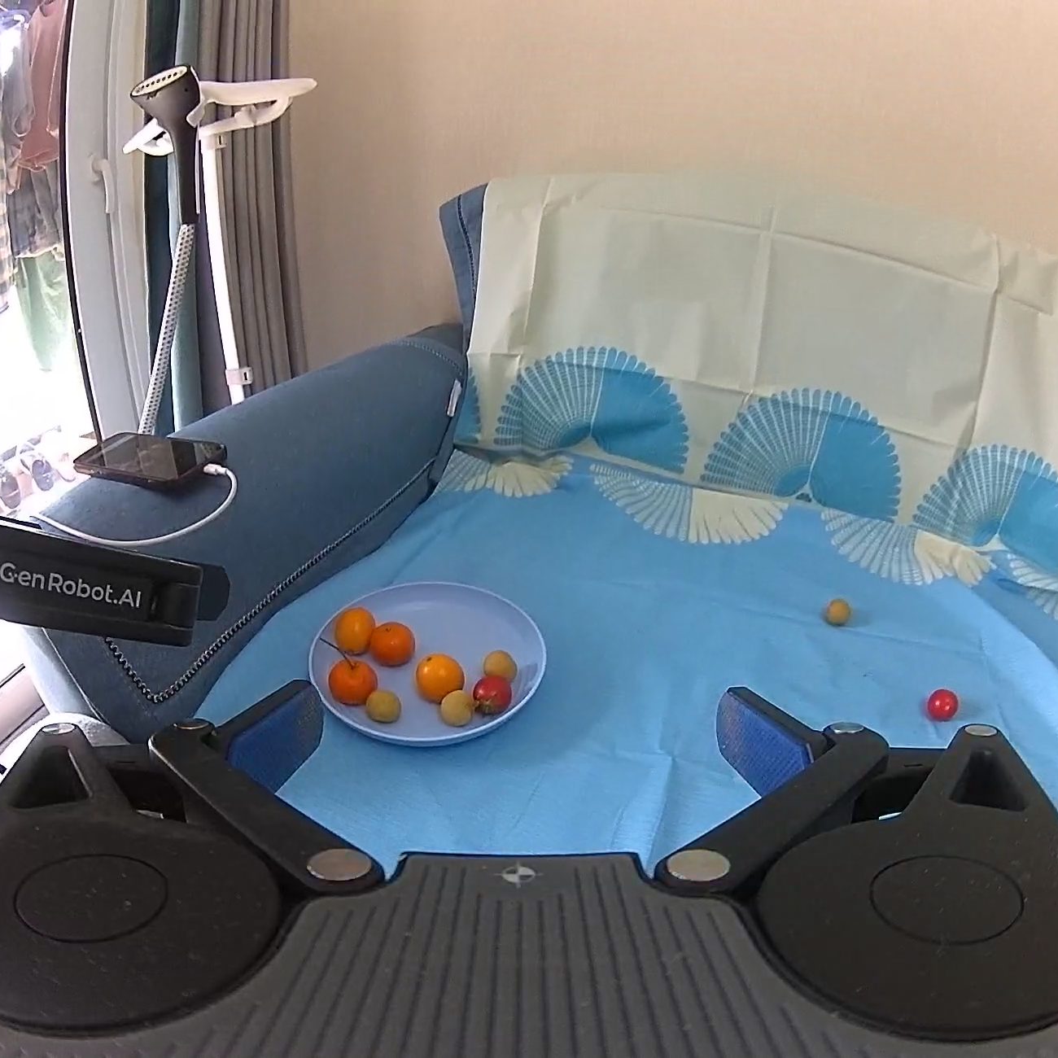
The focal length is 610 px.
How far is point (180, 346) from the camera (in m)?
0.878
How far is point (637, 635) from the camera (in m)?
0.564
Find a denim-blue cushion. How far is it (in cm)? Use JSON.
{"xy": [334, 453], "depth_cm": 62.3}
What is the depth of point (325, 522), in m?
0.608
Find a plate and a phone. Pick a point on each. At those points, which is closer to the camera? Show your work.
Plate: pixel (466, 622), depth: about 55.5 cm
Phone: pixel (145, 461), depth: about 46.8 cm
Comparison: 46.8 < 55.5
Closer to the camera: phone
